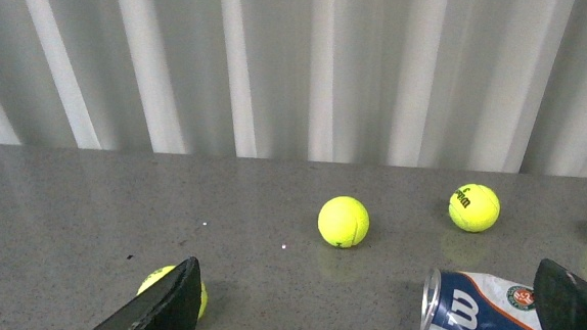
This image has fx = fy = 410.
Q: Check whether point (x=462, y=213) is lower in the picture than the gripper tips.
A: No.
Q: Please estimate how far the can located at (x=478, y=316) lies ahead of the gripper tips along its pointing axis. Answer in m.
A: Roughly 0.195m.
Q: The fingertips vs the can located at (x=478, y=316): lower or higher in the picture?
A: The fingertips are higher in the picture.
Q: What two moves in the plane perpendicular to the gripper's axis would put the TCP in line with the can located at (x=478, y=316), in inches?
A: Move 5.3in right and 8.9in down.
